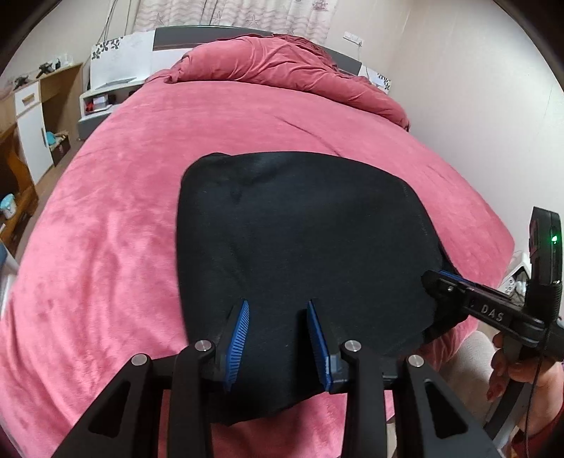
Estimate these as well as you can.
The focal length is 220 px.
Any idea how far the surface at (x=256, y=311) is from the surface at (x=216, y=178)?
5.1 in
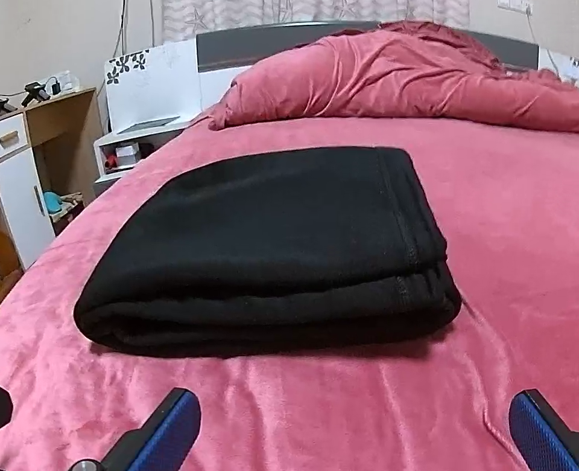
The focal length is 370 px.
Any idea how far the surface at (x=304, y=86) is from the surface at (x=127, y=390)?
41.4 in
